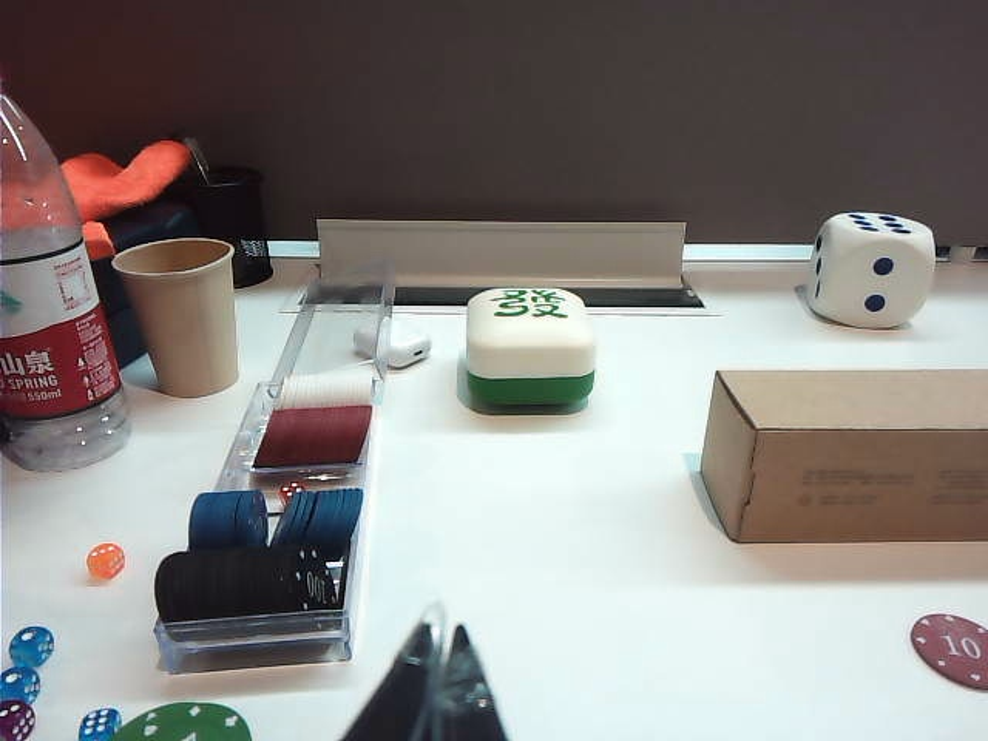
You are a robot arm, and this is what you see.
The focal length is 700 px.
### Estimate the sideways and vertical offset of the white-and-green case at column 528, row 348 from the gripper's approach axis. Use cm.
2.0 cm right, 12.4 cm down.

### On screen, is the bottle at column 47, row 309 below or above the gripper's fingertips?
Above.

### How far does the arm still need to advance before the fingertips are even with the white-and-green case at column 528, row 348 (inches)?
13.1 in.

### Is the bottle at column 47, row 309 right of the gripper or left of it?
Left.

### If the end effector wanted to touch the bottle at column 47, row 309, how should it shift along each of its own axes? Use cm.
23.5 cm left, 7.1 cm down, 27.2 cm forward.

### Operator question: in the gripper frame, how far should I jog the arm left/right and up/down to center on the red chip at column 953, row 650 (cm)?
19.7 cm right, 16.8 cm down.

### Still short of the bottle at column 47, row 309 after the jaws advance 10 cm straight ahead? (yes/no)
Yes.

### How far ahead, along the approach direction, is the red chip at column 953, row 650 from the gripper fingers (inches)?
5.5 in.

